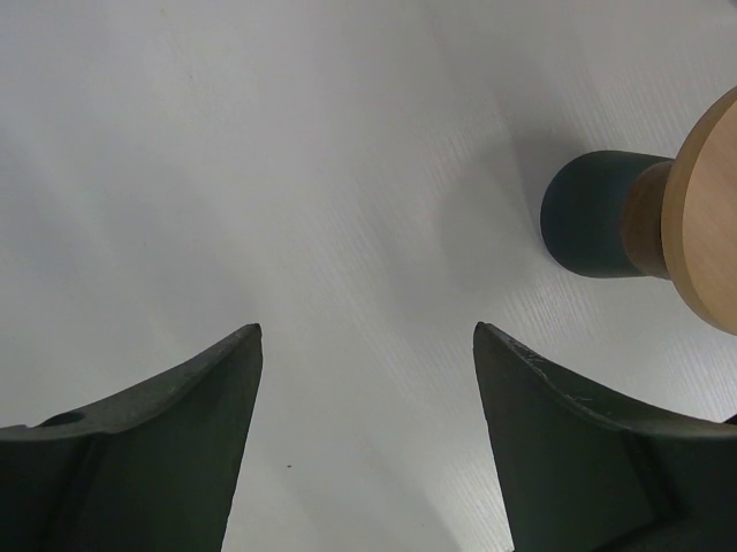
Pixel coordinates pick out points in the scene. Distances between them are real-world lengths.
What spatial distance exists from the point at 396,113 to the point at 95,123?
18.8 centimetres

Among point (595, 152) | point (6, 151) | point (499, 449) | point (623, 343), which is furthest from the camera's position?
point (623, 343)

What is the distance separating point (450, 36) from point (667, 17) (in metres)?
0.160

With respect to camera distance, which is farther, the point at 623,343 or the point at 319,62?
the point at 623,343

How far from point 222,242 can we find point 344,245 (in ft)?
0.262

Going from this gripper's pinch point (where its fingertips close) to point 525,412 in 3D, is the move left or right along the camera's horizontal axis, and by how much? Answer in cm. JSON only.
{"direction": "right", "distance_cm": 3.6}

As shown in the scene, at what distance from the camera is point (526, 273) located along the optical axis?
0.328 meters

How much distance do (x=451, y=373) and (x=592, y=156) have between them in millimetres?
182

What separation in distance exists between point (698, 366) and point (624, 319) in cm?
8.3

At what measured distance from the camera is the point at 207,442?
100 mm

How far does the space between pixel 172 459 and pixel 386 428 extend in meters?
0.264

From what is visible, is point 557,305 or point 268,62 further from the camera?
point 557,305

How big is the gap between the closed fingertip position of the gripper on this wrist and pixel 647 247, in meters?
0.165

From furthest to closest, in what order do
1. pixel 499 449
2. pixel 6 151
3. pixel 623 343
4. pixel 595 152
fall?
pixel 623 343, pixel 595 152, pixel 6 151, pixel 499 449

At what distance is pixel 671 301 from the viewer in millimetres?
349

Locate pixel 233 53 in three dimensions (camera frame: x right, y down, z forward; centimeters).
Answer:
(-8.8, -14.1, 27.7)

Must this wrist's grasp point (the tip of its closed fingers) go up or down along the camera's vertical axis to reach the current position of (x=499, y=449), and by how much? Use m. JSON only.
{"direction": "down", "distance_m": 0.029}

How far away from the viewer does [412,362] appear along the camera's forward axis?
325 mm

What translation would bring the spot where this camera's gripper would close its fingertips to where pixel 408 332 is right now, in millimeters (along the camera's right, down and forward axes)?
(26, 21, 172)

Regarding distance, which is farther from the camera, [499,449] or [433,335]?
[433,335]

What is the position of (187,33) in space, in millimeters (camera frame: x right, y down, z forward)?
(-115, -151, 272)

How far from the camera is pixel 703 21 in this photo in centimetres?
31.8

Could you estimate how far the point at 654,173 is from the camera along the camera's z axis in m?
0.231

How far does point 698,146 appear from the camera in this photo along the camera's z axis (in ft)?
0.583

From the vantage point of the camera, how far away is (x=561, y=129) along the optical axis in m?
0.315

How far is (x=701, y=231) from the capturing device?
0.182 m

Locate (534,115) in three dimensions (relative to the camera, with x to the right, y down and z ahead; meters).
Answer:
(0.112, -0.114, 0.311)
